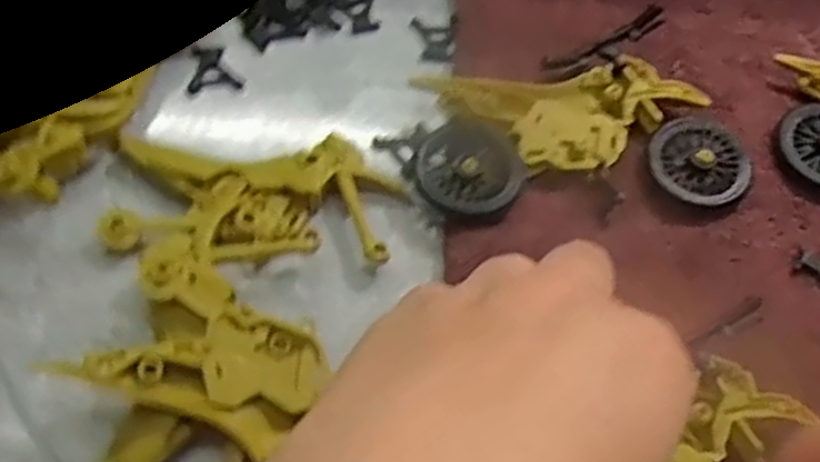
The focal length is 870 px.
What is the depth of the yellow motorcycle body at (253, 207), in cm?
29.1
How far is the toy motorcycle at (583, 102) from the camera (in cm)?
31.0
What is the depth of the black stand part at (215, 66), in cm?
32.6
